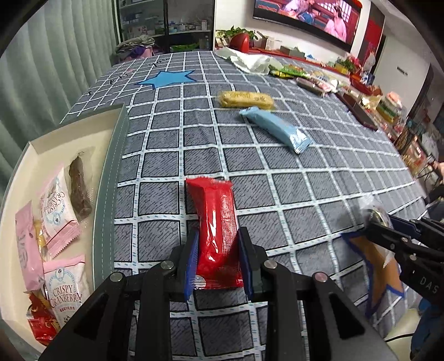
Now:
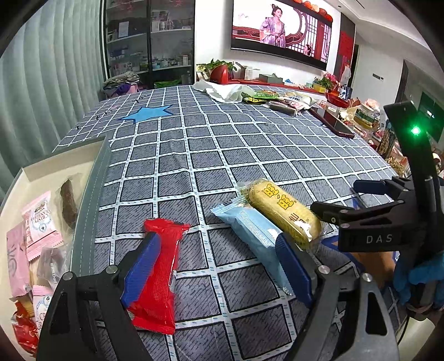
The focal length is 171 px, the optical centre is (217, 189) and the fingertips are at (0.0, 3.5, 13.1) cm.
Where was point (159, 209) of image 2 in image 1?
[186, 188]
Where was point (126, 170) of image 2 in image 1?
[146, 141]
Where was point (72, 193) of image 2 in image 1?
[82, 173]
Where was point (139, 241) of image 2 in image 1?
[165, 224]
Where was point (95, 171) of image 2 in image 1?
[113, 143]
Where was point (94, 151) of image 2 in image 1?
[110, 120]
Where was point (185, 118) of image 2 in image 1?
[210, 86]
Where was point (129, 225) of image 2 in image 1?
[152, 205]
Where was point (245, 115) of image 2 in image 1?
[273, 89]
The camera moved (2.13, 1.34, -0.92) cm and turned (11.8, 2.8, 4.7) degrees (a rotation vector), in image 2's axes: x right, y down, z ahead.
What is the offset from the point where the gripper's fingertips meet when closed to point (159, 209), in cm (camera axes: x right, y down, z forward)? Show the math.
Same point in image 1: (186, 188)
Lens distortion: too large to triangulate
Estimated depth ≈ 15.5 cm
Right of the camera ≈ -5.5 cm
Down from the camera ≈ 1.9 cm
Offset = (right, down, depth) - fingertips = (-5.5, 1.9, 15.5) - (0.0, 3.5, 13.1) = (-5.5, -1.6, 2.4) cm
Between the fingers? no
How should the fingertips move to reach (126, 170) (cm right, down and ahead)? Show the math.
Same point in image 1: (146, 141)
Lens distortion: too large to triangulate
Estimated depth ≈ 19.2 cm
Right of the camera ≈ -11.5 cm
Down from the camera ≈ -2.3 cm
Offset = (right, down, depth) - fingertips = (-11.5, -2.3, 19.2) - (0.0, 3.5, 13.1) = (-11.5, -5.8, 6.1) cm
Between the fingers? no
